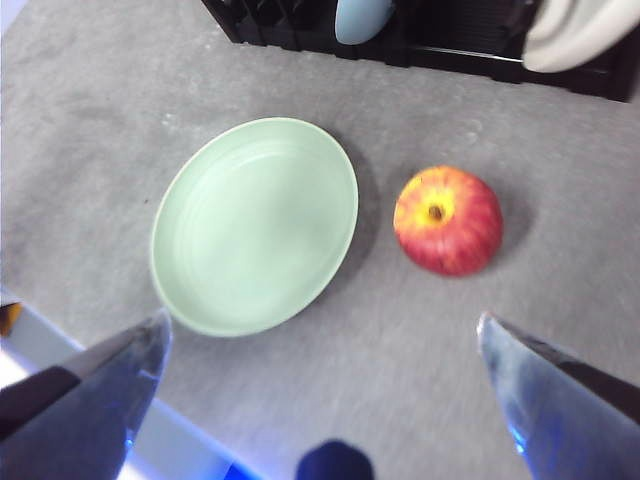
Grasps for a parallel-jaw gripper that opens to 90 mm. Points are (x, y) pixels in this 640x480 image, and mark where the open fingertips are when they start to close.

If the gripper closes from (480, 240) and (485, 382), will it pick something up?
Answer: No

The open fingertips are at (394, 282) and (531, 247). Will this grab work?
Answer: No

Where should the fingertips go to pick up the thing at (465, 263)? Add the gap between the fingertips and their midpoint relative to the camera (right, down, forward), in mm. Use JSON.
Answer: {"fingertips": [[385, 248], [516, 208]], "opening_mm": 90, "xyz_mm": [82, -6, 307]}

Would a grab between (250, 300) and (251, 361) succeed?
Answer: Yes

